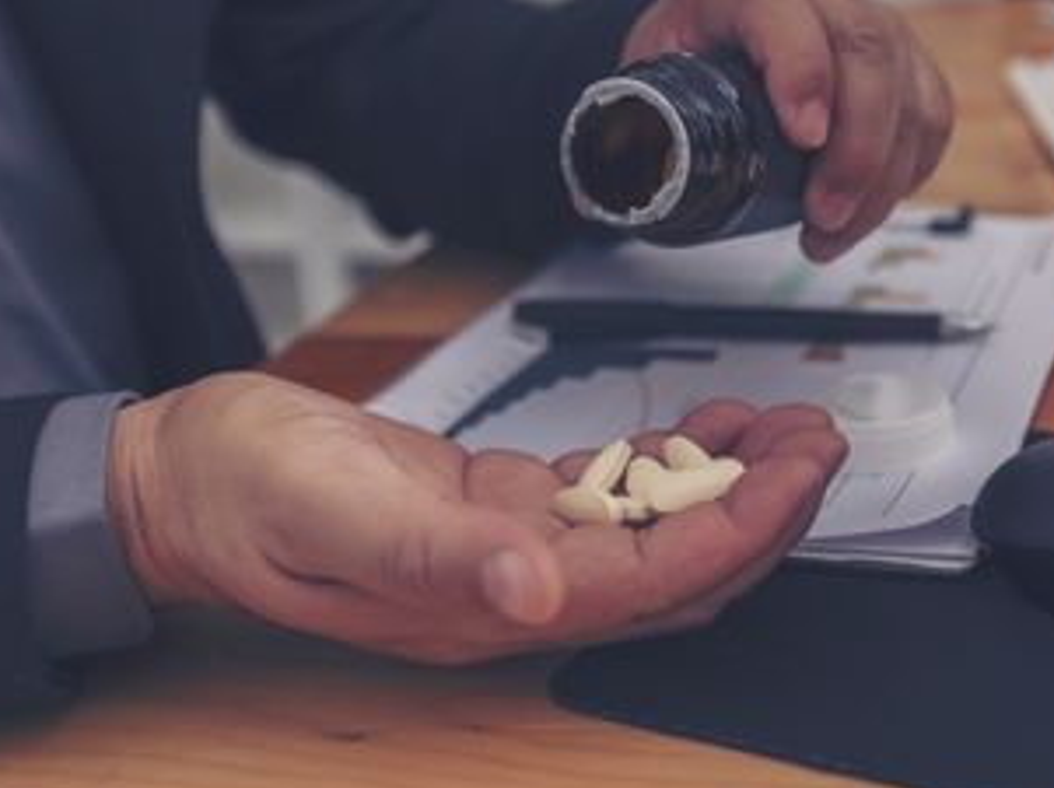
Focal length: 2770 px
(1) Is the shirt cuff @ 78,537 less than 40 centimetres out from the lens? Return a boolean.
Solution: False
